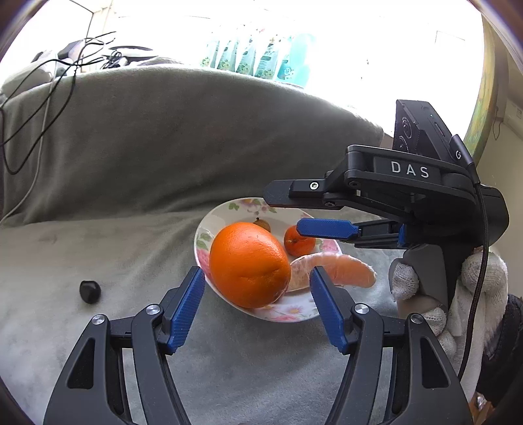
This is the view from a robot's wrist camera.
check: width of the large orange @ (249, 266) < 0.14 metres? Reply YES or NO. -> YES
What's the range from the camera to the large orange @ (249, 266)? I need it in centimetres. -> ~13.8 centimetres
